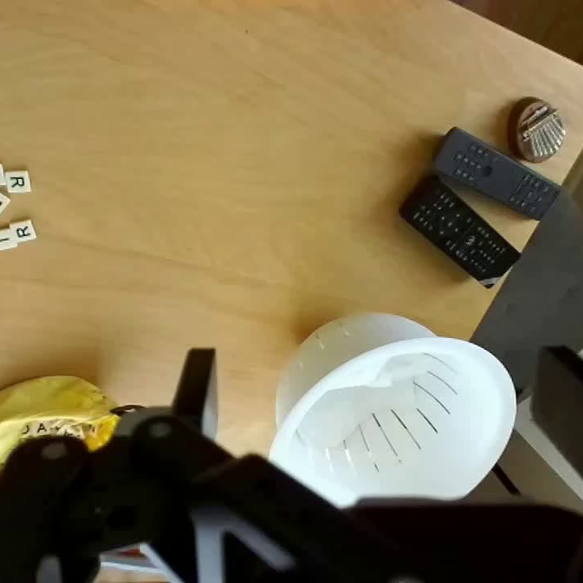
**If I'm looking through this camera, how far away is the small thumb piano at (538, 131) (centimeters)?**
59.7 cm

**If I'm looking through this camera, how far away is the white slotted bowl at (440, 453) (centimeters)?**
67.3 cm

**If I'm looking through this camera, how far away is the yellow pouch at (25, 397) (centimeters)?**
60.9 cm

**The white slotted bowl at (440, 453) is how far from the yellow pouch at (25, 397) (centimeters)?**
45.5 cm

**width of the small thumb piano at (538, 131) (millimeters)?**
58 mm

